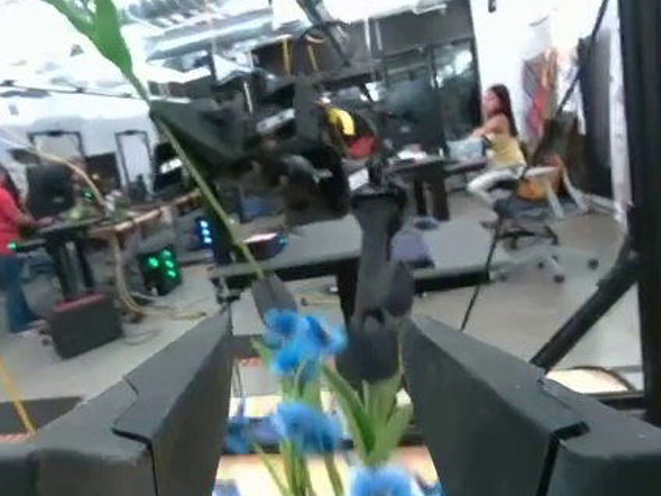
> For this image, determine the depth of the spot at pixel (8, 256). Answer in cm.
I'd estimate 407 centimetres.
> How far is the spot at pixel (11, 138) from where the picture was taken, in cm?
Approximately 489 centimetres.
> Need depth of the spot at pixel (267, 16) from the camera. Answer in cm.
Around 500 centimetres.
